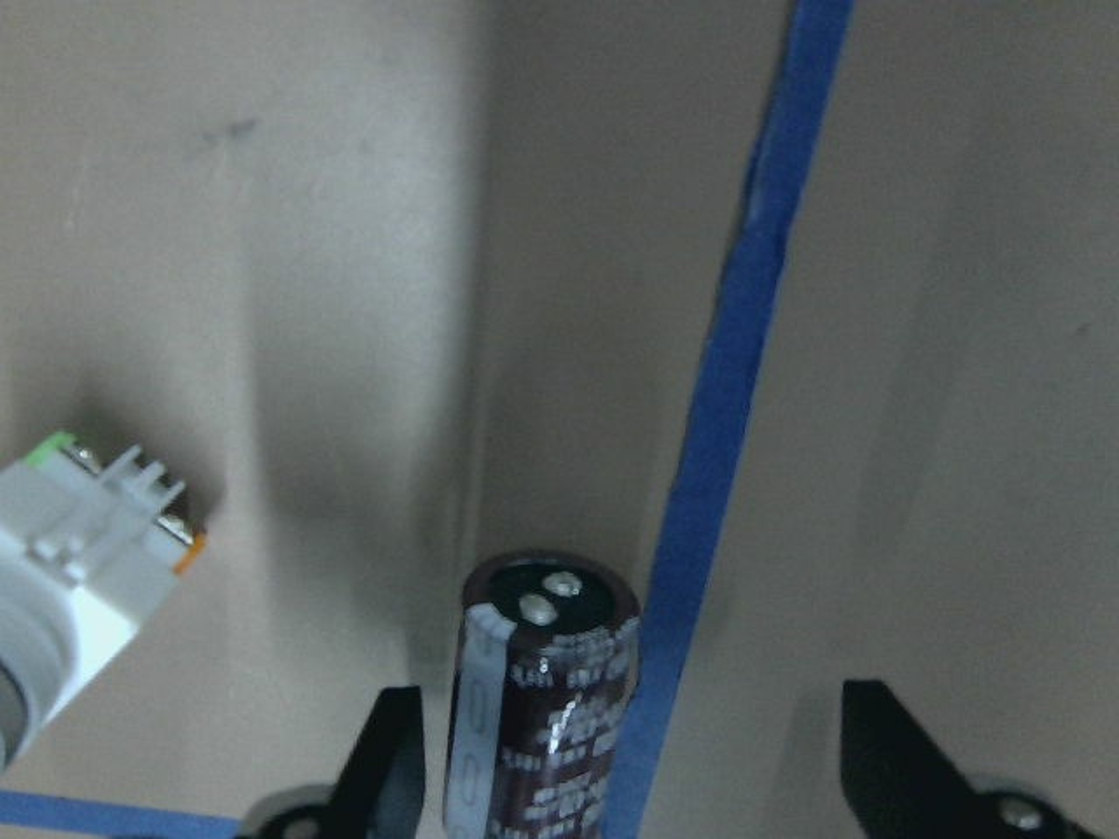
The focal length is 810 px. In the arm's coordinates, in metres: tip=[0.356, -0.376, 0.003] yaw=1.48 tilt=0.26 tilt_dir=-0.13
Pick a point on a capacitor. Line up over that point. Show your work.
Capacitor: at (541, 700)
Where the gripper would land: (625, 693)
Error right in the image ≈ -0.016 m
Error up in the image ≈ 0.023 m
Image right, in the arm's axes = (cos(yaw), sin(yaw)) = (cos(1.48), sin(1.48)) = (0.091, 0.996)
Image up, in the arm's axes = (-sin(yaw), cos(yaw)) = (-0.996, 0.091)
Move = error right × image right + error up × image up = -0.016 × (0.091, 0.996) + 0.023 × (-0.996, 0.091) = (-0.024, -0.014) m
Goal = tip + move = (0.356, -0.376) + (-0.024, -0.014) = (0.332, -0.390) m
Distance to move = √((-0.024)² + (-0.014)²) = 0.028 m
Lined up before the move (within 0.02 m)? 0.028 ≥ 0.02, so no
